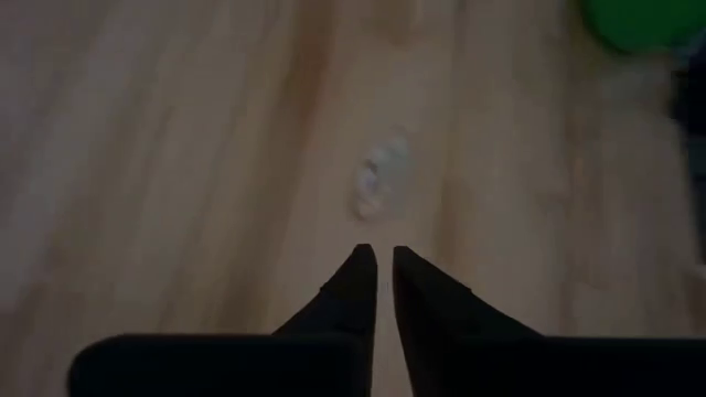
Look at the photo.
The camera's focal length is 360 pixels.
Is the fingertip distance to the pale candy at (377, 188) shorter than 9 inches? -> Yes
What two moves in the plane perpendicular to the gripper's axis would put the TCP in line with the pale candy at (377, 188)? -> Right by 0.2 inches / down by 0.9 inches
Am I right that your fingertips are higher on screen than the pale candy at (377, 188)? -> No
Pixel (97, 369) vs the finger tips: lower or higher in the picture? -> Lower
